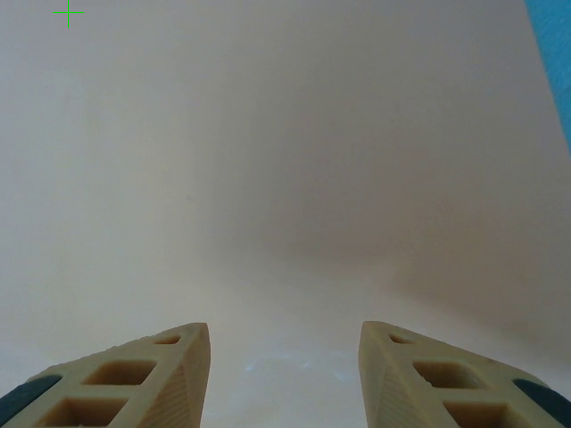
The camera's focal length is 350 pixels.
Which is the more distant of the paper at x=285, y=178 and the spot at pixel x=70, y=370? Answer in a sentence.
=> The paper at x=285, y=178 is deeper.
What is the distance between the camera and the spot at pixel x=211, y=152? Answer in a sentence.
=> That's 126 millimetres.
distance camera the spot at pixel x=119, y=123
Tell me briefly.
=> Looks like 140 millimetres.
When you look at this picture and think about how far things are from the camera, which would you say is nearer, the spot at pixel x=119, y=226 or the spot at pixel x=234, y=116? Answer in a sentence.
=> I'd say the spot at pixel x=234, y=116.
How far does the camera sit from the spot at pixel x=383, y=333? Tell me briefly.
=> Estimated at 83 millimetres.
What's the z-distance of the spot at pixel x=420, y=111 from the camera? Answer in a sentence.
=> I'd say 98 millimetres.
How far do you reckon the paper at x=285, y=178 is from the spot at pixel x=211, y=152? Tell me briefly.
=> Close to 30 millimetres.
